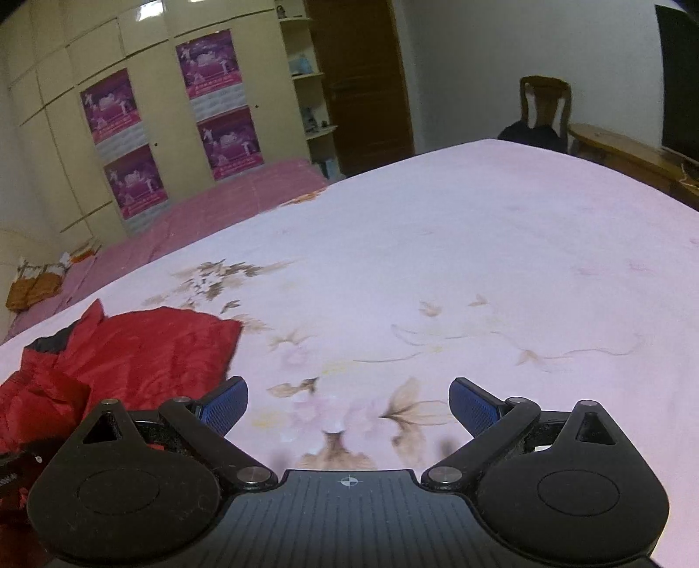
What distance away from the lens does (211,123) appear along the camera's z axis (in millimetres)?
1821

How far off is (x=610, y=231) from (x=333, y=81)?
8.753ft

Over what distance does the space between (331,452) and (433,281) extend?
0.187 m

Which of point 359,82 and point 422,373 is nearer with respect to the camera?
point 422,373

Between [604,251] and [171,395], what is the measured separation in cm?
45.8

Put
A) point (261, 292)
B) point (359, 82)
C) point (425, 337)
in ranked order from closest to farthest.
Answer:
point (425, 337) → point (261, 292) → point (359, 82)

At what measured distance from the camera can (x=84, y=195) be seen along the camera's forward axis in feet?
5.379

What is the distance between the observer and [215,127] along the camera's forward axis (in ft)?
6.077

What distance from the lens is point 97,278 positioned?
49.16 inches

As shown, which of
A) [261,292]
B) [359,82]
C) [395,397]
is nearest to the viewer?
[395,397]

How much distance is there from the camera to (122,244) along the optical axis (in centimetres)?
149.2

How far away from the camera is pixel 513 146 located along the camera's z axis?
0.617 metres

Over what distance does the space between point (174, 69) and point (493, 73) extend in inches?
83.61

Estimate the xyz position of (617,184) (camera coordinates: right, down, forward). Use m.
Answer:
(0.461, -0.203, 0.408)

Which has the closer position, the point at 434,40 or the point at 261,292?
the point at 261,292

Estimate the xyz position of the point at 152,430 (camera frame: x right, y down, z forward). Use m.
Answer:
(-0.057, 0.037, 0.075)

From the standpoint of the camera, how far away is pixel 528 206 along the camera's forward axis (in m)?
0.392

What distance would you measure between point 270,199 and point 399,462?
1.334 m

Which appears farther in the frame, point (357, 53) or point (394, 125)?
point (394, 125)

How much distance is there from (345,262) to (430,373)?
0.581 feet

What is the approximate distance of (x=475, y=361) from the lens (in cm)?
22.5

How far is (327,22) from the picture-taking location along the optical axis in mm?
1946

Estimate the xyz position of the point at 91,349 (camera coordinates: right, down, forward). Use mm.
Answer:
(-309, 58, 294)
